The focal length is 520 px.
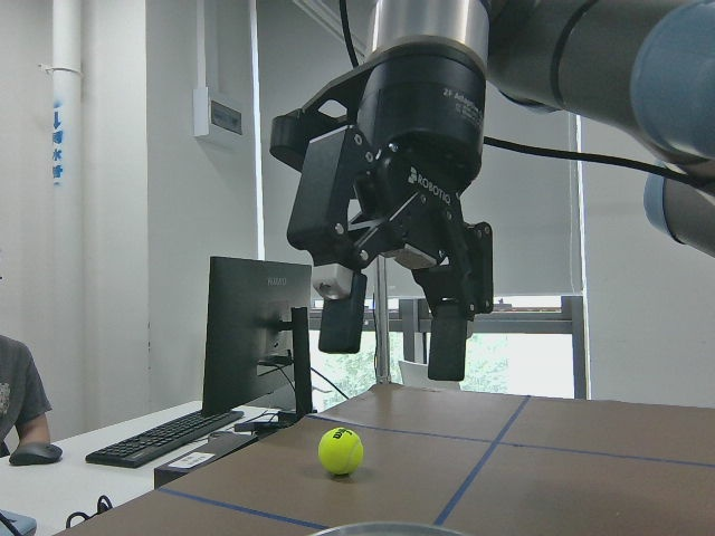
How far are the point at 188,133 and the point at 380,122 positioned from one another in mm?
2520

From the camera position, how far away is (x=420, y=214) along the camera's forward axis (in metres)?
0.278

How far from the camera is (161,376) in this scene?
7.659 feet

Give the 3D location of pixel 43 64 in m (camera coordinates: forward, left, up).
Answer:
(2.425, 1.478, 0.969)

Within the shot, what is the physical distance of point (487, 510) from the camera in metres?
0.647

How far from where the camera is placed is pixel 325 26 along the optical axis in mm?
1292

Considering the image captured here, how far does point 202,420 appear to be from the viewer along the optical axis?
1.432m

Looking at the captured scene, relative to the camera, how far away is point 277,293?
1.293m

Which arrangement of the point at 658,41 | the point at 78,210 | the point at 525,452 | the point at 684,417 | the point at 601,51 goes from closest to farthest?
the point at 658,41
the point at 601,51
the point at 525,452
the point at 684,417
the point at 78,210

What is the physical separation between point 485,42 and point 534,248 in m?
2.329

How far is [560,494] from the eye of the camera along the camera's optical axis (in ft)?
2.268

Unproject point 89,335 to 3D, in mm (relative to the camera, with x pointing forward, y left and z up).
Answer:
(2413, 1246, -305)

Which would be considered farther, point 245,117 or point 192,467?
point 245,117

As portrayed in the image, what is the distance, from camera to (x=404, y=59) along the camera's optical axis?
285mm

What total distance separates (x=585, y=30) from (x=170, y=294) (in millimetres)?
2344

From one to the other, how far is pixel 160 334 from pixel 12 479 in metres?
1.312

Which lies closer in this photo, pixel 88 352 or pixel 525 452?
pixel 525 452

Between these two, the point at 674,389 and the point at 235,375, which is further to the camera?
the point at 674,389

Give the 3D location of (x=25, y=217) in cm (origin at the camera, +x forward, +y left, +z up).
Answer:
(251.2, 161.5, 25.7)

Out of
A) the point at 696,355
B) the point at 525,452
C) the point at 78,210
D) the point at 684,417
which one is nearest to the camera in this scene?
the point at 525,452

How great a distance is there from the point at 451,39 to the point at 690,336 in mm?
2414

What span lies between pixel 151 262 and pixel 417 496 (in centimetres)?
193.5

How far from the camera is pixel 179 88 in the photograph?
253.8 centimetres
